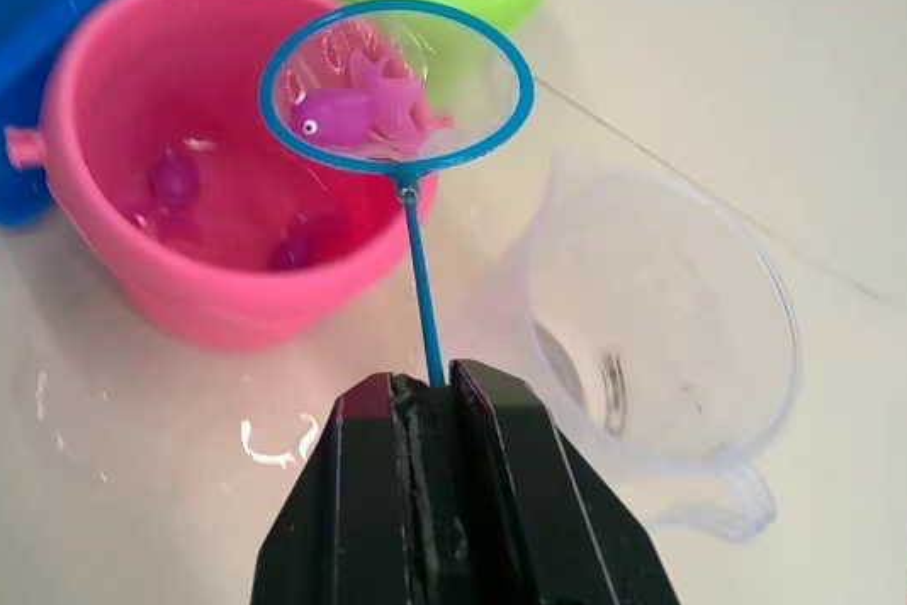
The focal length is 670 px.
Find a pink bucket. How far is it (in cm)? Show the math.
Pixel: (216, 14)
Edge pixels: (105, 1), (357, 293)
Size in pixels = sqrt((357 - 105)^2 + (293 - 1)^2) = 386 px
Real size: about 11.0 cm
Depth = focal length * real size / size in pixels = 670 * 11.0 / 386 = 19.1 cm
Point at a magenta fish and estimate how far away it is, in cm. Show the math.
Pixel: (338, 116)
Edge pixels: (295, 100), (418, 97)
Size in pixels = sqrt((418 - 295)^2 + (100 - 97)^2) = 123 px
Real size: about 3.4 cm
Depth = focal length * real size / size in pixels = 670 * 3.4 / 123 = 18.5 cm
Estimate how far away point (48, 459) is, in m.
0.240
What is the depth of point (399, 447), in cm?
6.9
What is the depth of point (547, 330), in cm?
29.0
